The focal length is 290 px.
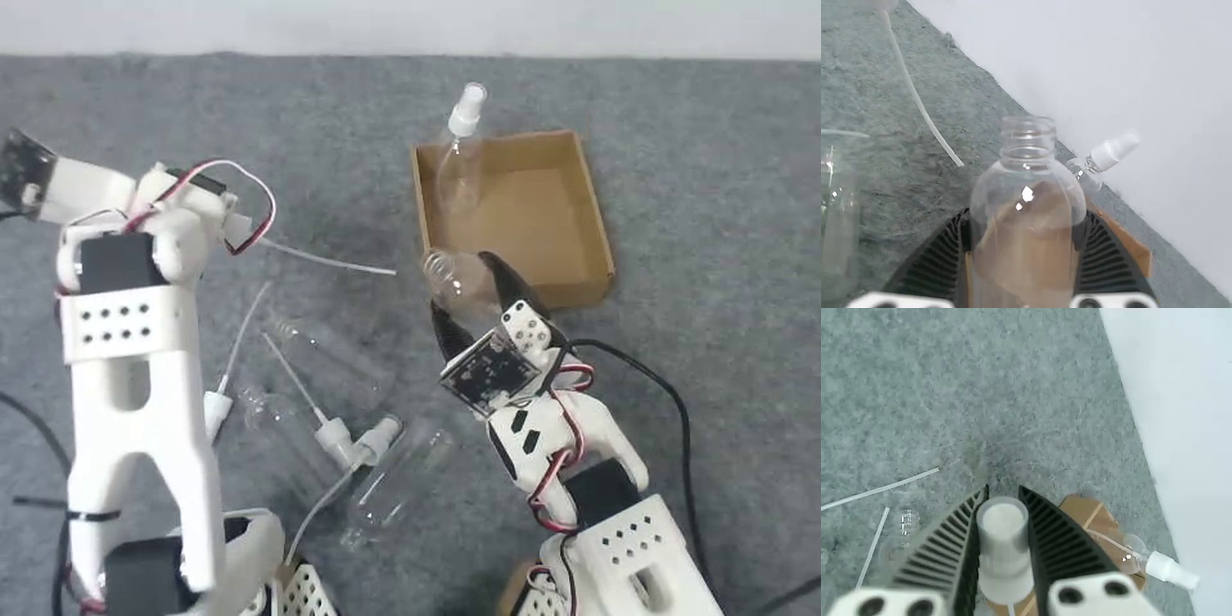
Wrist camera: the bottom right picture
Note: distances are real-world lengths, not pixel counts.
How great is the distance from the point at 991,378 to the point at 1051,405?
0.072m

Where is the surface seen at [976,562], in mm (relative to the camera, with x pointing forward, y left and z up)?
(108, 18, -37)

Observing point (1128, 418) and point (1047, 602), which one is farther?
point (1128, 418)

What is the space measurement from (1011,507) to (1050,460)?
19.9 cm

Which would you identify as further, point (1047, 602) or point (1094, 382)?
point (1094, 382)

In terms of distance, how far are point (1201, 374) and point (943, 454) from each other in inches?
12.19

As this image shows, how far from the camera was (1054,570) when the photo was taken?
85 mm

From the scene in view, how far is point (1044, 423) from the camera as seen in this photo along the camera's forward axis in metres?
0.302

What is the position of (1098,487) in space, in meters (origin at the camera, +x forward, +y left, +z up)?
(0.350, -0.087, -0.027)

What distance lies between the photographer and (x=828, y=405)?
0.204m

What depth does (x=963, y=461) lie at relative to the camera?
0.255m

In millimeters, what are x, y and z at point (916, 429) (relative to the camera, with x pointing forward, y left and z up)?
(235, 89, 28)

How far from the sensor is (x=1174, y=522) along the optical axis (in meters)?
0.472

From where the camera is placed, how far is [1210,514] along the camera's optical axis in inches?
17.25

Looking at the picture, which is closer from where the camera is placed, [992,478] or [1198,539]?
[992,478]

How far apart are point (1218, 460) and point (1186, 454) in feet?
0.134

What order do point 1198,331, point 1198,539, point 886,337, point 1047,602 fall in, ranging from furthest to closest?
point 1198,539
point 1198,331
point 886,337
point 1047,602

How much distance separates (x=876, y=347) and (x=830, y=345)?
0.096ft

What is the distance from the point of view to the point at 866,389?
0.216m

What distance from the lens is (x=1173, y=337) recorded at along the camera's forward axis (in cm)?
34.5

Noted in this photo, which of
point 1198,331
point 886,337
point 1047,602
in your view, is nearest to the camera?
point 1047,602

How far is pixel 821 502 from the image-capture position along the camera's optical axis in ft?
0.671

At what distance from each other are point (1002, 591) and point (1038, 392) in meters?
0.210
